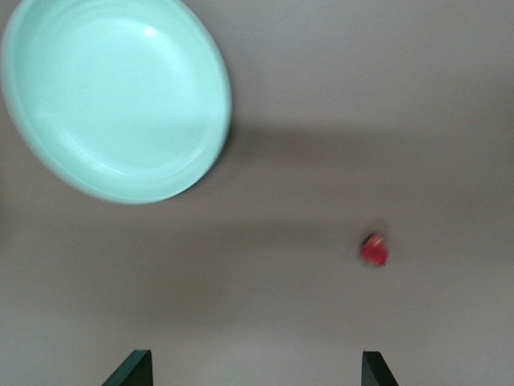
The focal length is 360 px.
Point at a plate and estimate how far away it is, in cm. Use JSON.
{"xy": [115, 84], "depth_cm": 33.1}
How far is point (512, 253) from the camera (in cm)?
41.1
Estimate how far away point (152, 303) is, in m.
0.44
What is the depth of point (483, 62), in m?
0.33
